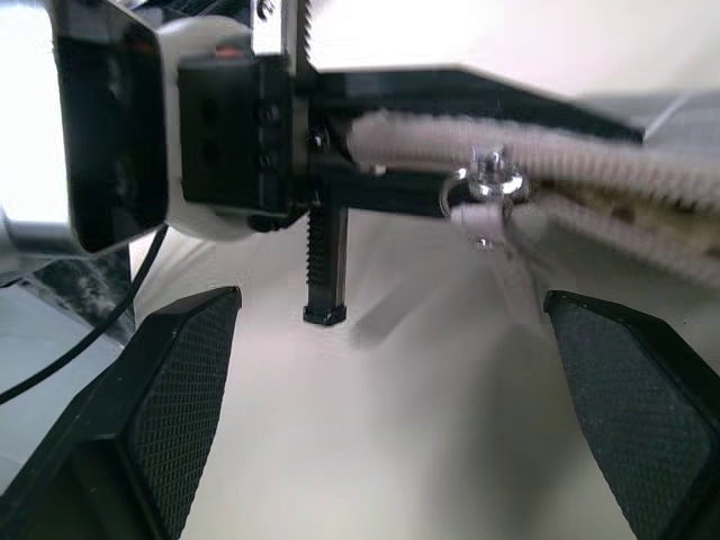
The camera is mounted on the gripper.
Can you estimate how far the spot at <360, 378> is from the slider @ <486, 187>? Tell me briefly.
approx 0.090 m
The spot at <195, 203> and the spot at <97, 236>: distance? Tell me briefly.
approx 0.032 m
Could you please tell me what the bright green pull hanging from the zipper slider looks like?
The pull is actually a pale, pinkish strip rather than bright green.
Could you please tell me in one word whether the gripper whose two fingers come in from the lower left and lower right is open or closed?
Open
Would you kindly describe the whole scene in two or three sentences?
Two dark, textured gripper fingers come in from the lower corners over a pale surface. Above them, another mostly black robotic gripper with toothed bars reaches in from the left and holds an item with light pinkish zipper tape. A shiny metal zipper slider with a light-coloured pull hangs from the item.
